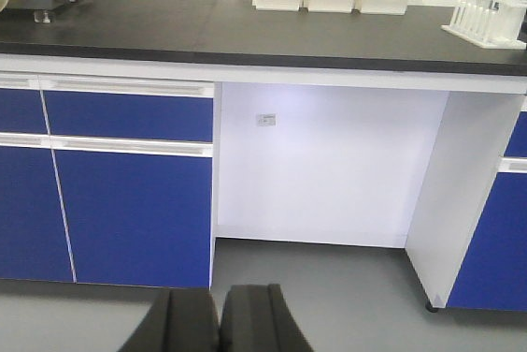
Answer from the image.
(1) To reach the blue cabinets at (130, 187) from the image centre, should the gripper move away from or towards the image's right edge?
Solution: Away from
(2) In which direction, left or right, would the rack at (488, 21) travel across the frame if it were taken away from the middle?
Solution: Right
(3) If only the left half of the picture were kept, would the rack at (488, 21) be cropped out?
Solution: Yes
